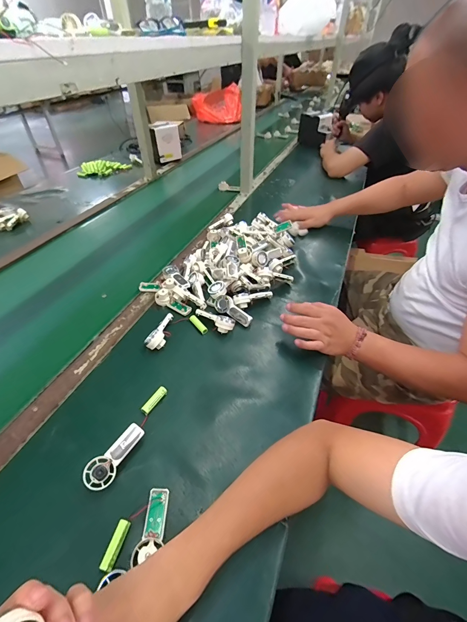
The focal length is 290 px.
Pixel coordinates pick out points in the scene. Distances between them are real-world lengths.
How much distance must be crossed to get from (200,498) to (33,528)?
0.21 metres

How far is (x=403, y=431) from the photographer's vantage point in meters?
1.16

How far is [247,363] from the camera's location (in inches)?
22.50

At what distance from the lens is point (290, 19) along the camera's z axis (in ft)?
4.84

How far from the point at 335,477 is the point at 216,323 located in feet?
1.10

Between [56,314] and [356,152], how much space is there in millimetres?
1300

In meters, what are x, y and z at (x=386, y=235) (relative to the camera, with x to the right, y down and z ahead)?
(0.773, -0.385, 1.483)

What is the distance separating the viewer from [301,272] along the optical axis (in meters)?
0.79

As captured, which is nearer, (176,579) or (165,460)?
(176,579)

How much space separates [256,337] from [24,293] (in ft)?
2.76

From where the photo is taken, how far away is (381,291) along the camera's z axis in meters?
0.85

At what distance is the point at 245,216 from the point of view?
3.802ft

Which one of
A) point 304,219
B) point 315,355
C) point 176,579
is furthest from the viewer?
point 304,219

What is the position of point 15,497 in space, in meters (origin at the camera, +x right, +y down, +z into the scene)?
(-0.294, 0.252, 0.395)

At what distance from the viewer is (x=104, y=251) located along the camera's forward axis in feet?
3.75

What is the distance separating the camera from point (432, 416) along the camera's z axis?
841 millimetres

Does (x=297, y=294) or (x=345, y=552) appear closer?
(x=297, y=294)

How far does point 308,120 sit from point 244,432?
1.70 meters

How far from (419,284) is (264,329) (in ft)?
1.27

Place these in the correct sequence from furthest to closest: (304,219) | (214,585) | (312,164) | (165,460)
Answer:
1. (312,164)
2. (304,219)
3. (165,460)
4. (214,585)

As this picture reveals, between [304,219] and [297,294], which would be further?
[304,219]

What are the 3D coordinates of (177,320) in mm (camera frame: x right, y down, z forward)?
(-122, 22, 632)

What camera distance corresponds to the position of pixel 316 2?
1.33m
